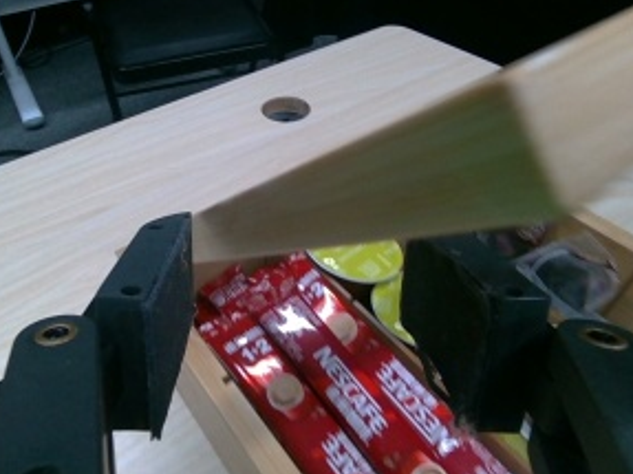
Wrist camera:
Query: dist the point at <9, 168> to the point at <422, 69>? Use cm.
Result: approximately 44.2cm
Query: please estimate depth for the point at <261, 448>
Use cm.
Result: approximately 17.9cm
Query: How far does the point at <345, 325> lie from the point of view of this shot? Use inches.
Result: approximately 8.7in
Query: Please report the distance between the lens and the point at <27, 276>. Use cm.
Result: approximately 31.7cm
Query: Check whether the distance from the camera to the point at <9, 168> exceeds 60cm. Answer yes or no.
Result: no
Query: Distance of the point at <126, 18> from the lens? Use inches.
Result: approximately 45.1in
